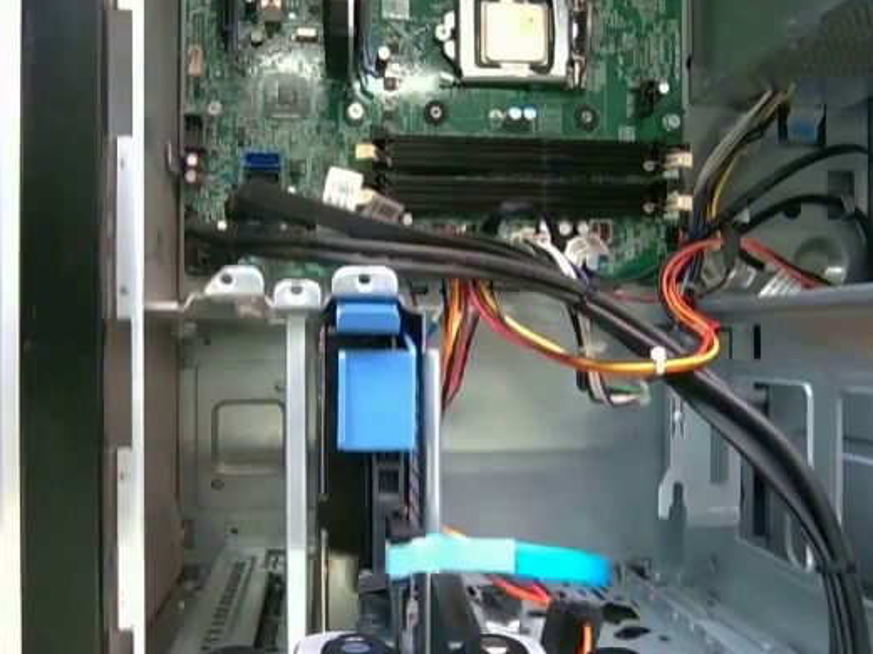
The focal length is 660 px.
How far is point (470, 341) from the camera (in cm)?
33.6
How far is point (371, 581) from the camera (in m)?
0.175
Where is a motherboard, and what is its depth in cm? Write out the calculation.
Pixel: (463, 76)
Opposite edges: (185, 103), (682, 103)
Size in pixels = 682 - 185 = 497 px
Real size ~ 24.4 cm
Depth = focal length * real size / size in pixels = 660 * 24.4 / 497 = 32.4 cm
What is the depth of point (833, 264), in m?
0.343
